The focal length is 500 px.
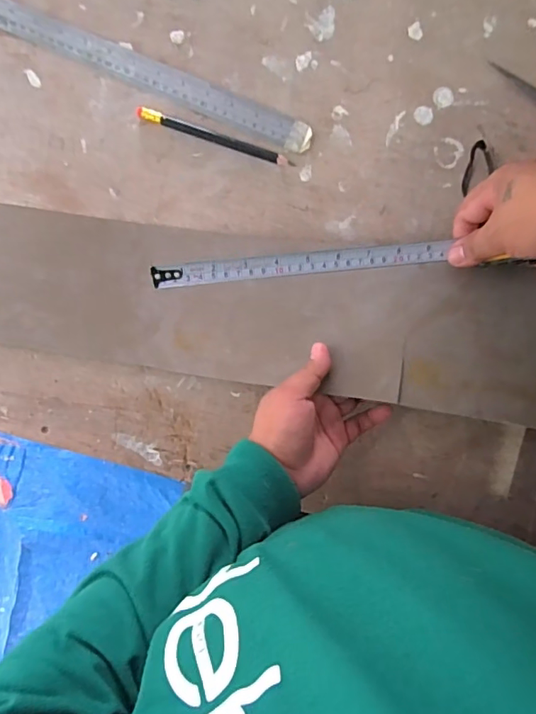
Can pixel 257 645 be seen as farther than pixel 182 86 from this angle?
No

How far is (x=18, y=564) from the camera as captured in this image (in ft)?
4.471

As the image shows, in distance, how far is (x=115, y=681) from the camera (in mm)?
286

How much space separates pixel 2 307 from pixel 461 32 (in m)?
0.508

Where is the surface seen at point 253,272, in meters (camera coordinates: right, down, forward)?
(-0.011, -0.067, 0.403)

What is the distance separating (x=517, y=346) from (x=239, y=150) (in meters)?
0.310

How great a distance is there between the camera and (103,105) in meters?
0.494

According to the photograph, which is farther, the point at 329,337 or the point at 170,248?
the point at 170,248

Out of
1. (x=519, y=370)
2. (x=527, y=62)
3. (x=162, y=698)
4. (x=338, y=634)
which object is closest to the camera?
(x=338, y=634)

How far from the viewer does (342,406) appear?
453 millimetres

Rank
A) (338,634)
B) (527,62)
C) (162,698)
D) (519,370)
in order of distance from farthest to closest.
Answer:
(527,62) → (519,370) → (162,698) → (338,634)

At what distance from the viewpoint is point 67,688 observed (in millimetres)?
282

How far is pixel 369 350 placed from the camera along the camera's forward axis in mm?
433

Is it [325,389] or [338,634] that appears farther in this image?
[325,389]

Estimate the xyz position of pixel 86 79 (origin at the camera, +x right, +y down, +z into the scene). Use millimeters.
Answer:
(-174, -266, 493)

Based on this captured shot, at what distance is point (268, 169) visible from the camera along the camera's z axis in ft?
1.589

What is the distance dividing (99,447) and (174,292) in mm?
181

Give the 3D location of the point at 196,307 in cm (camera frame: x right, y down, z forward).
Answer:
(-6.9, -4.7, 48.6)

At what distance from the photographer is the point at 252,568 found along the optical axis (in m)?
0.294

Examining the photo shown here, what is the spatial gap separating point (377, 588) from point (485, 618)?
0.052m

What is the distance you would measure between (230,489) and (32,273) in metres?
0.306

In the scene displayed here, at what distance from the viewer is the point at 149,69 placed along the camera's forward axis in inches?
19.18

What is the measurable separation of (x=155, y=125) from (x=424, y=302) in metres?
0.302
